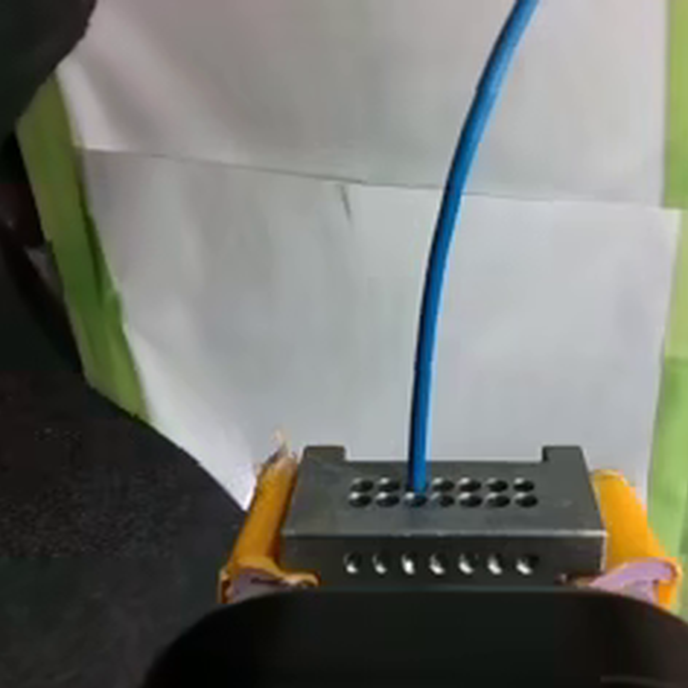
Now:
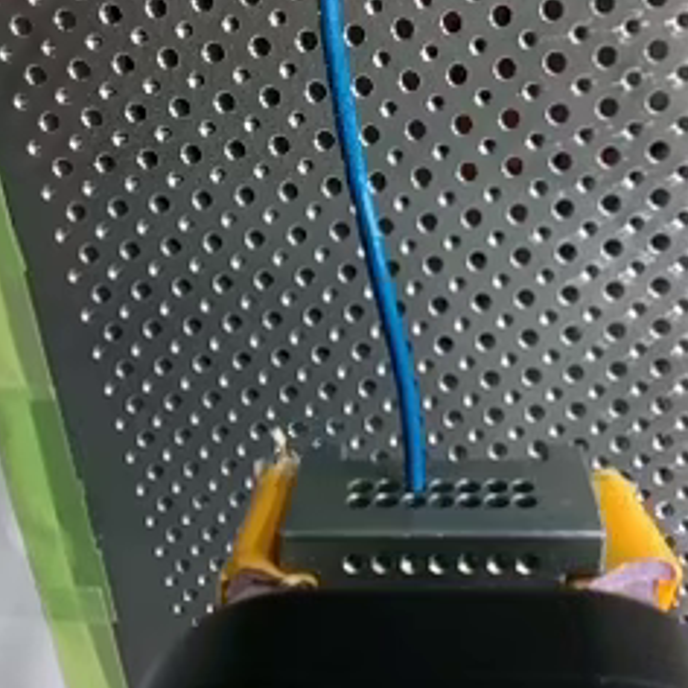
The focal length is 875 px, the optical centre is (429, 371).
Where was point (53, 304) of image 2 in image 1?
out of view
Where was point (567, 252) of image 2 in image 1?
out of view
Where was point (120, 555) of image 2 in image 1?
out of view
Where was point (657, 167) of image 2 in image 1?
out of view
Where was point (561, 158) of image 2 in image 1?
out of view
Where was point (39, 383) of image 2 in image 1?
out of view
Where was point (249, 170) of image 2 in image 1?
out of view
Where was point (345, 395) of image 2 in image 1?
out of view
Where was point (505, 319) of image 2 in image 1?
out of view
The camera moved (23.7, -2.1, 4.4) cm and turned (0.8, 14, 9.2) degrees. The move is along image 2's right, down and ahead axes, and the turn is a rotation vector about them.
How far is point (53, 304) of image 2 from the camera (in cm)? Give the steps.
Same point in image 1: out of view, so can't triangulate
Depth by eye: about 42.6 cm
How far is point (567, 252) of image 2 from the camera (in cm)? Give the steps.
Same point in image 1: out of view, so can't triangulate
Depth by eye: about 39.5 cm
